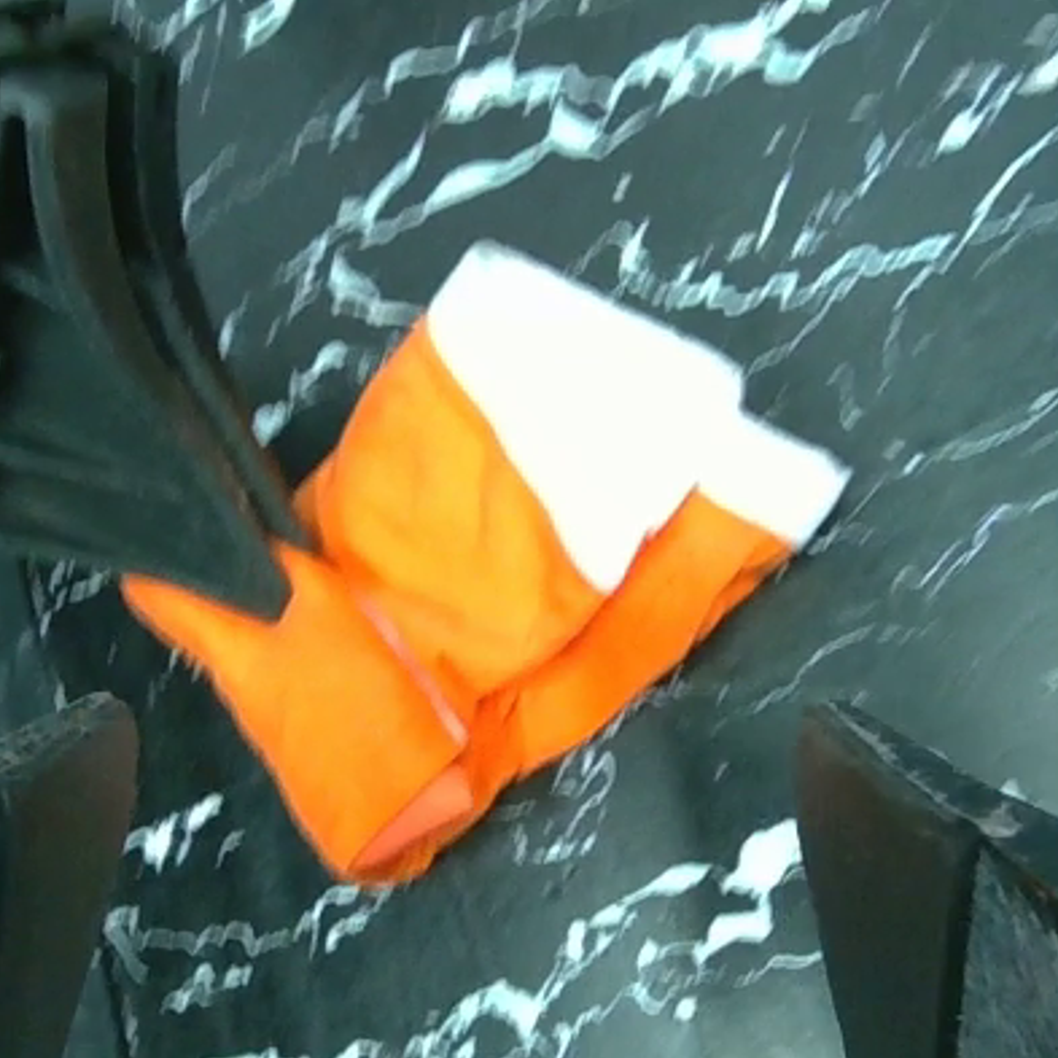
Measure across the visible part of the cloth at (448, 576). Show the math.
True size ≈ 13.7 cm
Opposite edges: (260, 755), (696, 343)
Apparent size = sqrt((696 - 260)^2 + (755 - 343)^2) = 600 px
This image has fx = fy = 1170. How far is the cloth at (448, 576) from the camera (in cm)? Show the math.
Depth = focal length * true size / apparent size = 1170 * 13.7 / 600 = 26.7 cm
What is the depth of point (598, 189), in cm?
30.3
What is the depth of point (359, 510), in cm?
28.6
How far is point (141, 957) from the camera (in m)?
0.309
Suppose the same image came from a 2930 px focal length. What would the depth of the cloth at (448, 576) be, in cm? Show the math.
Depth = focal length * true size / apparent size = 2930 * 13.7 / 600 = 66.9 cm
